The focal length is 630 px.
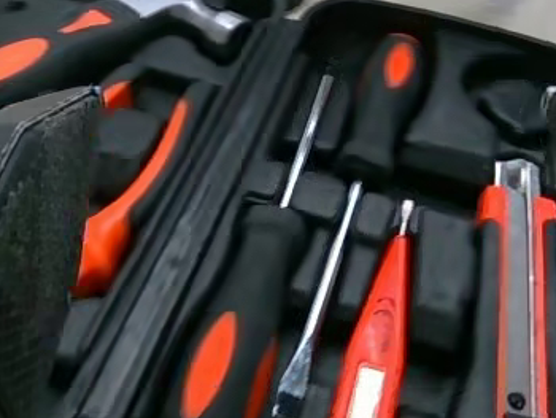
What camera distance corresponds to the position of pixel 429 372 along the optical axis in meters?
0.185

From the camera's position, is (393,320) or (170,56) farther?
(170,56)

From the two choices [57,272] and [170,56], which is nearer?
[57,272]

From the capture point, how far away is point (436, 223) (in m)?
0.206

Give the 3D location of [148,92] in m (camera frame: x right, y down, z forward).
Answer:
(-0.051, -0.046, 0.246)

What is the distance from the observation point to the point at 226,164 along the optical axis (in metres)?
0.213

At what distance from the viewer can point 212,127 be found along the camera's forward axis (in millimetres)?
223

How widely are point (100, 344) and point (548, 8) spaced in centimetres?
31.0

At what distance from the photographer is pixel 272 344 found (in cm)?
18.1

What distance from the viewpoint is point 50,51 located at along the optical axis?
23.1 centimetres

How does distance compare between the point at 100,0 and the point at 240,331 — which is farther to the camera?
the point at 100,0

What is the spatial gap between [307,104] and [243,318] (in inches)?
3.88

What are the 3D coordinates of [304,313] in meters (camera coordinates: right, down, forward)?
(0.008, 0.031, 0.191)

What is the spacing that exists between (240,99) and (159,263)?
0.076 metres

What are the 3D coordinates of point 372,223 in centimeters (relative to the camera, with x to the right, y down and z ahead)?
(3.1, 0.4, 20.4)

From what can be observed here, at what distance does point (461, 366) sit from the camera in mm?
183

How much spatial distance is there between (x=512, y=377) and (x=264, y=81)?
0.134 metres

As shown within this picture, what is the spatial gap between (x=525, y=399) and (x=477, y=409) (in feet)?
0.044

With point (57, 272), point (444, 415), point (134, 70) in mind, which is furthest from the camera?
point (134, 70)

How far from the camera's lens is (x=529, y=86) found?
25.9cm

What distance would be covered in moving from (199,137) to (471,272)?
10.2cm

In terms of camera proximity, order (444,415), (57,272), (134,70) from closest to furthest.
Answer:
(57,272), (444,415), (134,70)

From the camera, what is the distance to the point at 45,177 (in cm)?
7.5
